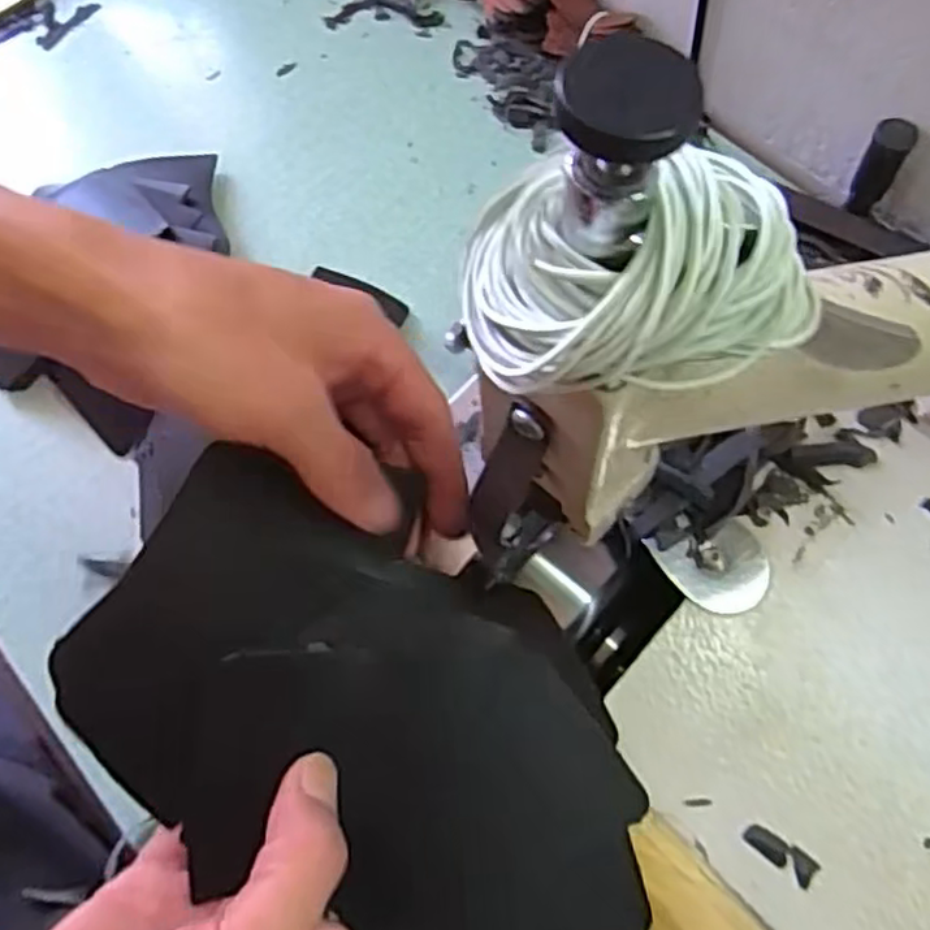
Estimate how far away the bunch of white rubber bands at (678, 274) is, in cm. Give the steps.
Edges: (460, 299), (818, 299)
Actual size ≈ 7.1 cm
Apparent size = 818 - 460 = 358 px
Focal length ≈ 860 px
Distance from the camera = focal length * actual size / apparent size = 860 * 7.1 / 358 = 17.1 cm
